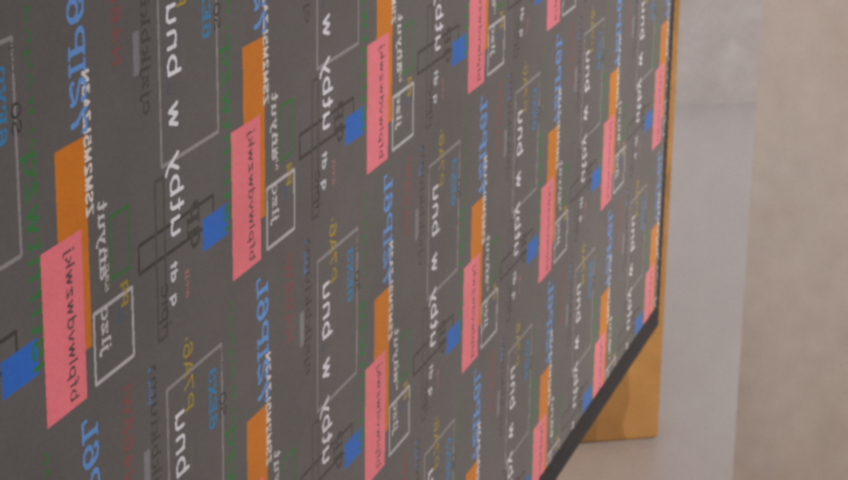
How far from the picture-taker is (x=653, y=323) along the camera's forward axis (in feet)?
2.88

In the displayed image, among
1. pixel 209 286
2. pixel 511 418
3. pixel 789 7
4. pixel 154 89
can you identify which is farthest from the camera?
pixel 789 7

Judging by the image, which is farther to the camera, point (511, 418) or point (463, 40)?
point (511, 418)

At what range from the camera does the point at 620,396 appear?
10.109ft

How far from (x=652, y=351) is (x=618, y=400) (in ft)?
0.27

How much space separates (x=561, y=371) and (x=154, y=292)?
0.34 m

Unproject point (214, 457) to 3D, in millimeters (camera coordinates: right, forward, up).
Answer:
(-42, 448, -44)

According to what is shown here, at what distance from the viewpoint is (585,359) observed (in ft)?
2.51

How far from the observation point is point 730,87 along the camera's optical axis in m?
4.88

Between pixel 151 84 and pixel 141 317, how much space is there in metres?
0.04

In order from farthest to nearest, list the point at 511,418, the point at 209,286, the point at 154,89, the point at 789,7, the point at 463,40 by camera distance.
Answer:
the point at 789,7 → the point at 511,418 → the point at 463,40 → the point at 209,286 → the point at 154,89

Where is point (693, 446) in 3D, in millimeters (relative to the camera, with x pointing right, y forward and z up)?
(376, 3091, -288)

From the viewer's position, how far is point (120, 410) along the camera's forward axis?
15.84 inches

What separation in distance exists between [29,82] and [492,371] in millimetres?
312

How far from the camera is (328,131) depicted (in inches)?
19.34

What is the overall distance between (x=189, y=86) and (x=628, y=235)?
414 millimetres

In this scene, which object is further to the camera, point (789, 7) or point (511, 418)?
point (789, 7)

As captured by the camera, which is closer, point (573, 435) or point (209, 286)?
point (209, 286)

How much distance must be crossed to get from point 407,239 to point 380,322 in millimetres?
25

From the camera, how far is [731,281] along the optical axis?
12.319ft

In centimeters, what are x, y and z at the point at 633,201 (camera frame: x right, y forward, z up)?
(7.7, 81.3, 1.4)

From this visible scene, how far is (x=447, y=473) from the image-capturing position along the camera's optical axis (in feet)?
2.02

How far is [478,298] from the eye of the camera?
625mm
